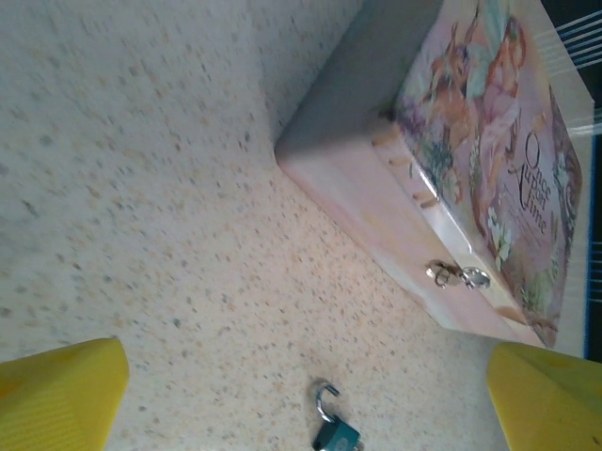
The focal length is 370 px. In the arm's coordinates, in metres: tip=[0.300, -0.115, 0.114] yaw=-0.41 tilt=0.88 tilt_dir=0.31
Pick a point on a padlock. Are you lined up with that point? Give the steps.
Padlock: at (337, 436)
Spot straight below the gripper: (158, 308)
Gap right in the image ≈ 0.109 m
Gap up in the image ≈ -0.089 m
Image right, in the arm's axes = (cos(yaw), sin(yaw)) = (cos(-0.41), sin(-0.41)) = (0.917, -0.399)
Image up, in the arm's axes = (-sin(yaw), cos(yaw)) = (0.399, 0.917)
Move = gap right × image right + gap up × image up = 0.109 × (0.917, -0.399) + (-0.089) × (0.399, 0.917) = (0.064, -0.125) m
New position = tip + move = (0.300, -0.115) + (0.064, -0.125) = (0.364, -0.240) m
Length of the move = √(0.064² + (-0.125)²) = 0.140 m
Lined up (within 0.02 m)? 0.140 ≥ 0.02, so no
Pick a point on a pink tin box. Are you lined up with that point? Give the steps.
Pink tin box: at (427, 138)
Spot straight below the gripper: (158, 308)
Gap right in the image ≈ 0.086 m
Gap up in the image ≈ 0.078 m
Image right, in the arm's axes = (cos(yaw), sin(yaw)) = (cos(-0.41), sin(-0.41)) = (0.917, -0.399)
Image up, in the arm's axes = (-sin(yaw), cos(yaw)) = (0.399, 0.917)
Move = gap right × image right + gap up × image up = 0.086 × (0.917, -0.399) + 0.078 × (0.399, 0.917) = (0.110, 0.037) m
New position = tip + move = (0.300, -0.115) + (0.110, 0.037) = (0.410, -0.078) m
Length of the move = √(0.110² + 0.037²) = 0.116 m
Lined up (within 0.02 m)? 0.116 ≥ 0.02, so no
